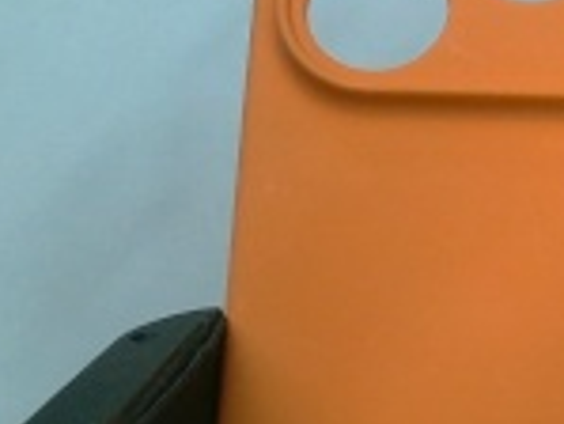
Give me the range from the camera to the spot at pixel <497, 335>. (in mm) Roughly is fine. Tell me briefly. 81 mm or so.
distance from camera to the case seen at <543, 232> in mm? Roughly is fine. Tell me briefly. It's 83 mm away.
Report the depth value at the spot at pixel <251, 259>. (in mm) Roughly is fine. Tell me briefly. 89 mm.
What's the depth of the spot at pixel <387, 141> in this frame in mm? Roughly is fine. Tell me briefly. It's about 89 mm away.
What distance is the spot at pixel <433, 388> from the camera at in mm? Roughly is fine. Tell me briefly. I'd say 81 mm.
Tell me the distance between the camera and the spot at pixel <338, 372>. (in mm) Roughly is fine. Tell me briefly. The camera is 84 mm from the spot at pixel <338, 372>.
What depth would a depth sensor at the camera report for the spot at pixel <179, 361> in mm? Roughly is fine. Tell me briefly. Around 83 mm.
